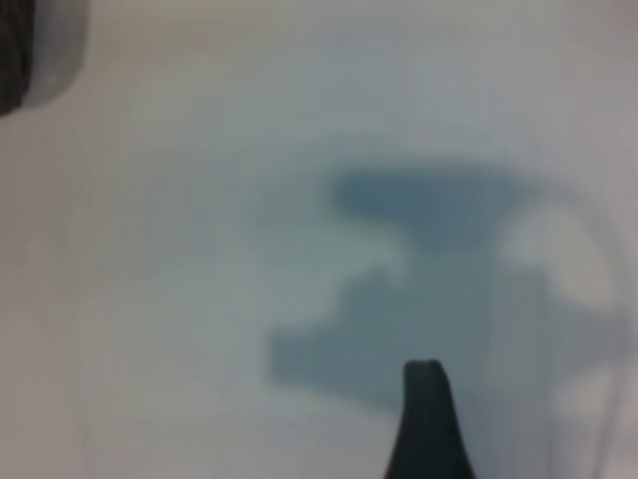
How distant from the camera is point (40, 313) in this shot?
315mm

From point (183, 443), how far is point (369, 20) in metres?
0.291

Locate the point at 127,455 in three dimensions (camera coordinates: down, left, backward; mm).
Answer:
(124, 107, -283)

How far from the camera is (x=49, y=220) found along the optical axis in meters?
0.340

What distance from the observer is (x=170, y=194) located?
33.7cm

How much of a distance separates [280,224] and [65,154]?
0.154 meters

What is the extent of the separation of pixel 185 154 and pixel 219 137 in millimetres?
25

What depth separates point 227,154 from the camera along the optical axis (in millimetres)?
336

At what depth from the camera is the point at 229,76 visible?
352 millimetres

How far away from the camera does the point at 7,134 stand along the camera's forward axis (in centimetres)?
35.0

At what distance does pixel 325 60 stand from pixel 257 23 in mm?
58

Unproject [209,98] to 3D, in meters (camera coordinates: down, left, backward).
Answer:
(-0.088, 0.076, -0.346)

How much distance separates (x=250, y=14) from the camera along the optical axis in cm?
36.4

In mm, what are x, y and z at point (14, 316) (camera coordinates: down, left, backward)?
(54, 187, -314)

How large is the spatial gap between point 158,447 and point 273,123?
0.677 feet

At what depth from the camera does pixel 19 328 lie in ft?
1.023

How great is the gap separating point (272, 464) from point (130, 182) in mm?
197

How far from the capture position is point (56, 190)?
13.63 inches
